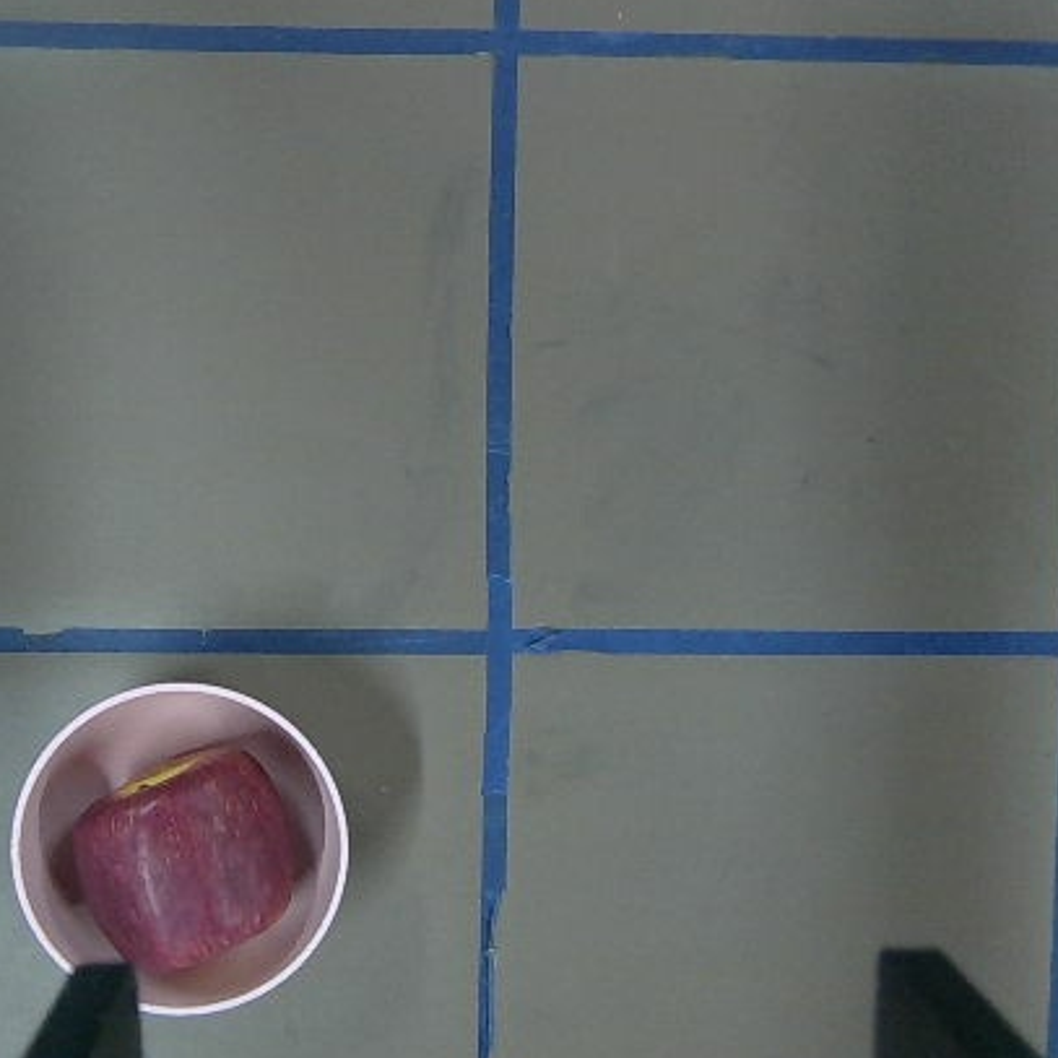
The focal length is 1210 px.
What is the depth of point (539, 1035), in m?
0.492
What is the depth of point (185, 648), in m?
0.483
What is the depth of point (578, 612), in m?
0.485
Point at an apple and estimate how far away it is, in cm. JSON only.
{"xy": [188, 856], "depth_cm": 43.4}
